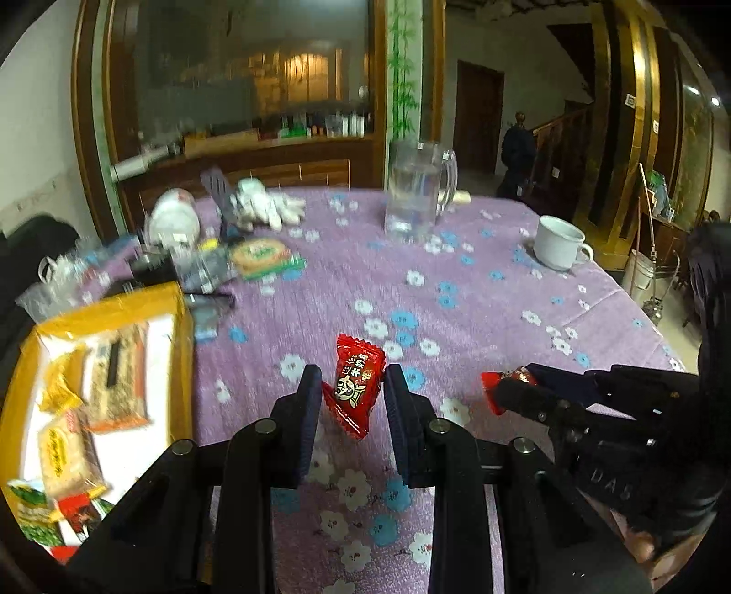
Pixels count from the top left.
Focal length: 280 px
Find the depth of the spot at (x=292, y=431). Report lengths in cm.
Approximately 7.7 cm.
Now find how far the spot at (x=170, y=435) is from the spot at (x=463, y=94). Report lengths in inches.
Approximately 202.2 in.
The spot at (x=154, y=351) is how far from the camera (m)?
Approximately 0.215 m.
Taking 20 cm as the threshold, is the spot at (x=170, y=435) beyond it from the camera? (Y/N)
N.
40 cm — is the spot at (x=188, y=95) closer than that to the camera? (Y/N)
N.
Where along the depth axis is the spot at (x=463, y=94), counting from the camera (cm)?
Approximately 343.2 cm.
